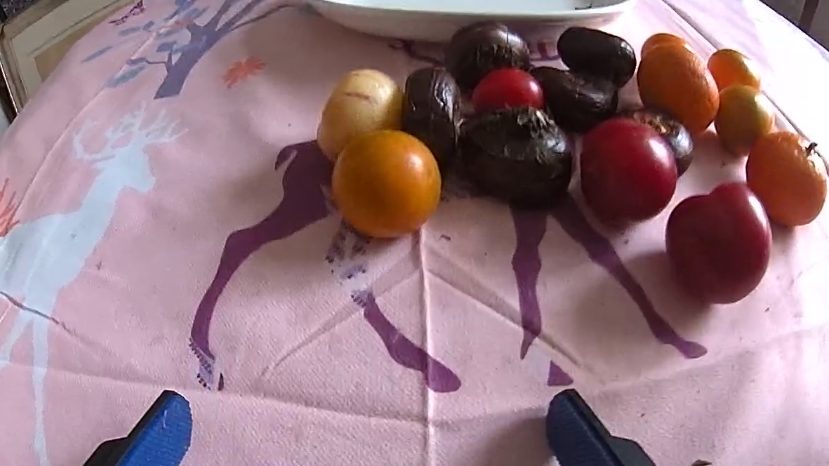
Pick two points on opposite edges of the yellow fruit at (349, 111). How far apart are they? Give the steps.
True span ≈ 3.5 cm
Edges: (317, 127), (399, 87)
Span in pixels = √((399 − 317)² + (127 − 87)²) = 91 px
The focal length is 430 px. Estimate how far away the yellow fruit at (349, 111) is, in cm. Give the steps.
Distance = focal length × true span / span in pixels = 430 × 3.5 / 91 = 16.5 cm
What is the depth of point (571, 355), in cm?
12.0
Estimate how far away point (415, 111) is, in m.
0.148
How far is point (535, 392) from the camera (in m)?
0.115
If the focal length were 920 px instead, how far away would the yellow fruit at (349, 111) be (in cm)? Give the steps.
Distance = focal length × true span / span in pixels = 920 × 3.5 / 91 = 35.4 cm
